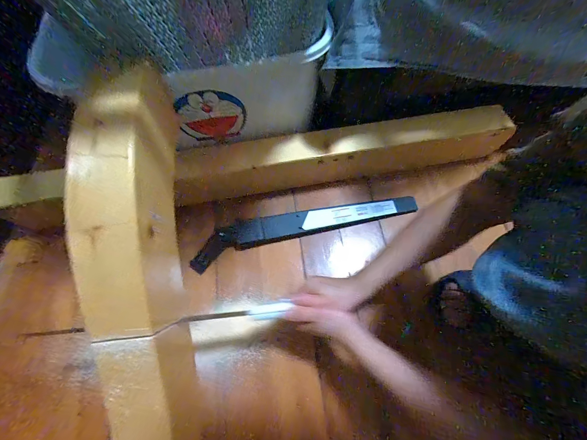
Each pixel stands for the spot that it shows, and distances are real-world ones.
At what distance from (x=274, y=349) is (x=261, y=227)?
24.0 cm

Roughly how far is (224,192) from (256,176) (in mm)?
75

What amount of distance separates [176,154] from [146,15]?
0.223 metres

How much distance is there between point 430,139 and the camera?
1.764ft

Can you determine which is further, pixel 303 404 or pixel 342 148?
pixel 342 148

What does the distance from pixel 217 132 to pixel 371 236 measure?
1.263 ft

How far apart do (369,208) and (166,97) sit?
438mm

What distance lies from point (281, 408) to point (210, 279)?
0.867 feet

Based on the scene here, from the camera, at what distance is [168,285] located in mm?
492

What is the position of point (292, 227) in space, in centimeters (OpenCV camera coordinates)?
(-0.1, 1.7, 55.1)

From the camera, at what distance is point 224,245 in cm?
53.7

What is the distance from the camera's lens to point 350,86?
0.458 m

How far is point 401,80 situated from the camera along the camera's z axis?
456 millimetres

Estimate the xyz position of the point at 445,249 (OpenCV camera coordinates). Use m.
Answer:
(0.237, 0.045, 0.396)

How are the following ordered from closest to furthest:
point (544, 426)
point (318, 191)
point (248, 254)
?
point (544, 426), point (248, 254), point (318, 191)

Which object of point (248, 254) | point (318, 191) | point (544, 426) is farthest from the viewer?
point (318, 191)

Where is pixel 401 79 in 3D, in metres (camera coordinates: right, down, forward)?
(0.191, -0.249, 0.451)

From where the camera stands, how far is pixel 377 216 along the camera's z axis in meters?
0.564

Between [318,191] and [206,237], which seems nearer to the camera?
[206,237]

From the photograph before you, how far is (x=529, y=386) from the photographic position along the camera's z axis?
365mm

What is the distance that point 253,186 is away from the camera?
55.4 centimetres

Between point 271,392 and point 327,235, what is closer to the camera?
point 271,392

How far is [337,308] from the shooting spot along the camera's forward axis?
37.0cm
